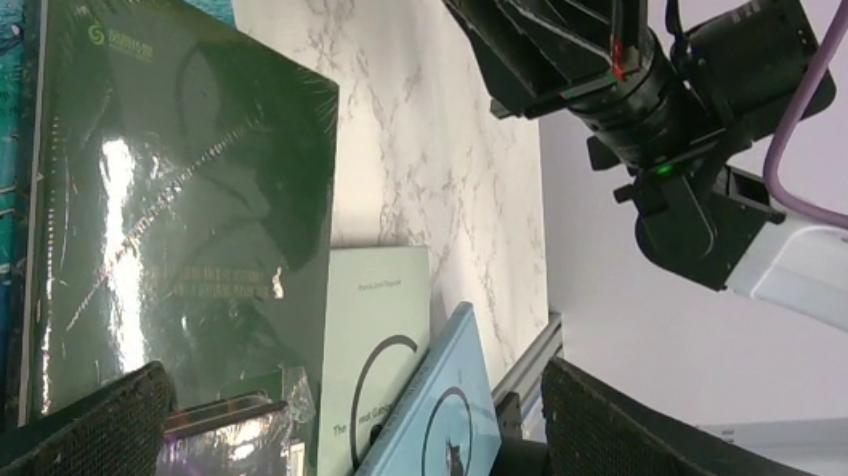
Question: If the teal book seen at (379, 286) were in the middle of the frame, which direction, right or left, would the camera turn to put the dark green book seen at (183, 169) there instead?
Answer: Left.

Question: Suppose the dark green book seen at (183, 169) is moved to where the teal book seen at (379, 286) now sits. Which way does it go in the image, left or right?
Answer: Right.

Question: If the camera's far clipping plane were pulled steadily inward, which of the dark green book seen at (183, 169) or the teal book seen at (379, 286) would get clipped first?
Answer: The teal book.

